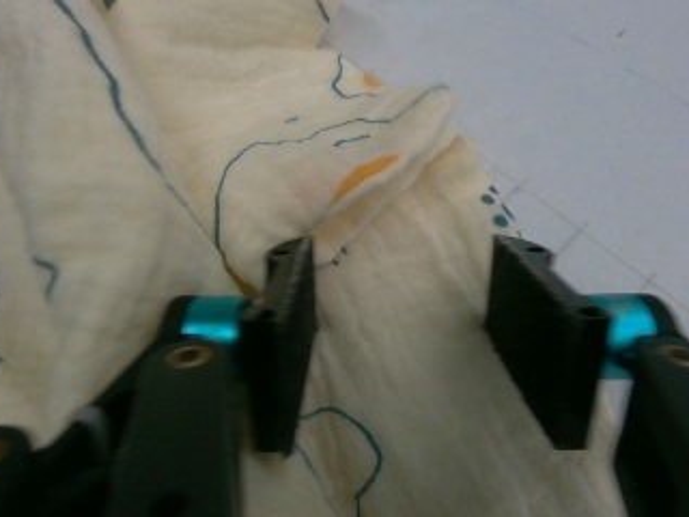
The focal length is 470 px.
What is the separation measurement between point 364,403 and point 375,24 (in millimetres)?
124

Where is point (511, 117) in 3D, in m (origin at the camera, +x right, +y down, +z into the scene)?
(0.049, -0.041, 0.135)

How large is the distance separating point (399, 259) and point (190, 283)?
0.146 feet

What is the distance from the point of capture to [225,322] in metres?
0.075

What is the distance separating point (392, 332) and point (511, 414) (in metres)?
0.027

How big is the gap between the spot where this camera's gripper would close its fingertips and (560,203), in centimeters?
5.1

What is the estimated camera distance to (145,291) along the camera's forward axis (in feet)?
0.312

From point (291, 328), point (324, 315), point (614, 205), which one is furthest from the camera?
point (614, 205)

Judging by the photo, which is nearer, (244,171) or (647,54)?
(244,171)

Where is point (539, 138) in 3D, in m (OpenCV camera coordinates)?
(0.056, -0.034, 0.132)

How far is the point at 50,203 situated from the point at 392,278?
75 mm

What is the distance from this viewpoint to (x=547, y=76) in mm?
142

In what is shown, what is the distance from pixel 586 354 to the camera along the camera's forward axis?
2.60 inches

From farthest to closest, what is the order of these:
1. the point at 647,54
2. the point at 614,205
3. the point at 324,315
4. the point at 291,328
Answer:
the point at 647,54 > the point at 614,205 > the point at 324,315 > the point at 291,328

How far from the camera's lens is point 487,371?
9.0 centimetres

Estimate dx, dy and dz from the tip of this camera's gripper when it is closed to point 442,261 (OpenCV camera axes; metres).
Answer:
(0.010, -0.006, -0.012)

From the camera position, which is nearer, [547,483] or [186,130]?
[547,483]

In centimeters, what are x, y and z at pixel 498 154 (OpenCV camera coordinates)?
(4.3, -2.9, 13.0)

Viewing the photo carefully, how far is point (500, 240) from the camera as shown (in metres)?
0.090

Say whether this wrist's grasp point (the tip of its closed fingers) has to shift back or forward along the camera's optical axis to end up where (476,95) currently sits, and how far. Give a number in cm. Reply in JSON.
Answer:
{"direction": "forward", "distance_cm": 2.7}

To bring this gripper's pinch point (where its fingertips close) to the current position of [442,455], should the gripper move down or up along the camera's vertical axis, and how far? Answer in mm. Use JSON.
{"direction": "down", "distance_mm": 34}

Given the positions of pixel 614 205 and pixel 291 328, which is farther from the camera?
pixel 614 205

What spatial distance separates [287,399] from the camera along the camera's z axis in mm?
73

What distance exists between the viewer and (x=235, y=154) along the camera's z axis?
119 millimetres

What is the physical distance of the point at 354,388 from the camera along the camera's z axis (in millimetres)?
90

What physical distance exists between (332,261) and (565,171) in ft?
0.236

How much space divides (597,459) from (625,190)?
0.075 metres
